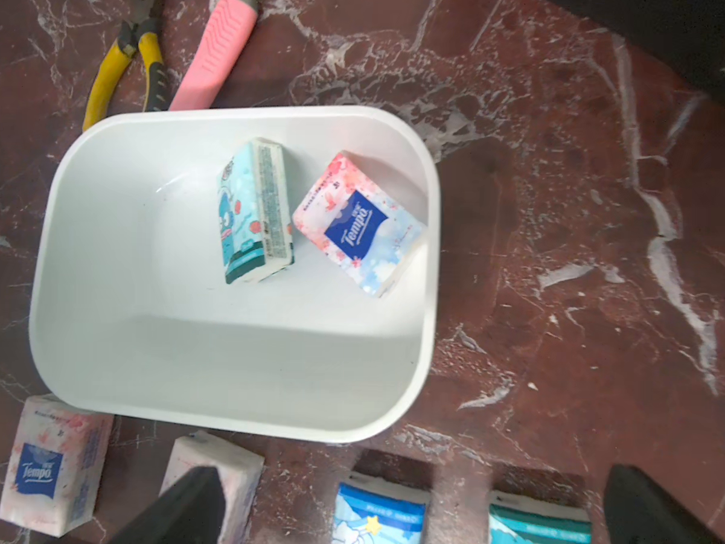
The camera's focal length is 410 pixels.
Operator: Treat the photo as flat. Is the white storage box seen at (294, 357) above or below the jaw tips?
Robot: In the photo, the white storage box seen at (294, 357) is above the jaw tips.
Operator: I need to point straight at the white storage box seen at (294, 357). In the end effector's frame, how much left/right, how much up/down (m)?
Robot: It's 0.080 metres to the left and 0.091 metres down.
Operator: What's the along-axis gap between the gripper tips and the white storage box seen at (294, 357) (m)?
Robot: Looks like 0.152 metres.
